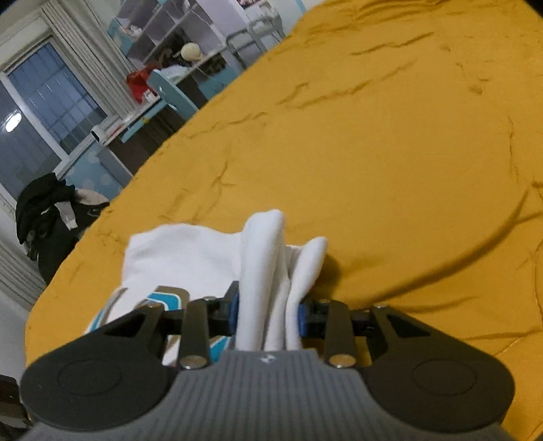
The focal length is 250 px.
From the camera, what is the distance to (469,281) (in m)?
0.107

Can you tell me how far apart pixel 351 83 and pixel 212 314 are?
42.6 cm

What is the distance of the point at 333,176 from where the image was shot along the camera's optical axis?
0.225m

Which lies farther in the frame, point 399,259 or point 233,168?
point 233,168

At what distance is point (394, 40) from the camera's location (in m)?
0.482

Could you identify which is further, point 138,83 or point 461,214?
point 138,83

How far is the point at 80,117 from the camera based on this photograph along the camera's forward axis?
6.524 ft

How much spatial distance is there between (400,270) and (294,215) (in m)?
0.105

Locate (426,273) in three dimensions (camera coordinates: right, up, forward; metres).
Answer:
(0.089, -0.026, 0.125)

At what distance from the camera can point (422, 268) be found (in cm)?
12.8

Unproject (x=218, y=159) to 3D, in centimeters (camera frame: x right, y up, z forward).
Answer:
(-8.4, 11.0, 39.0)

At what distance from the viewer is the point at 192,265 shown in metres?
0.215

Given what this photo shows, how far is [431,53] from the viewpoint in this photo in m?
0.324

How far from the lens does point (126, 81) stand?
6.656 feet

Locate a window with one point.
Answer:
[44, 112]

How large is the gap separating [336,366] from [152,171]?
596mm

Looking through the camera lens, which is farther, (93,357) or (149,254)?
(149,254)

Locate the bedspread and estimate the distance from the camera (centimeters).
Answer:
(373, 135), 23.7 centimeters

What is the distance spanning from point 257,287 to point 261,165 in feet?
0.749
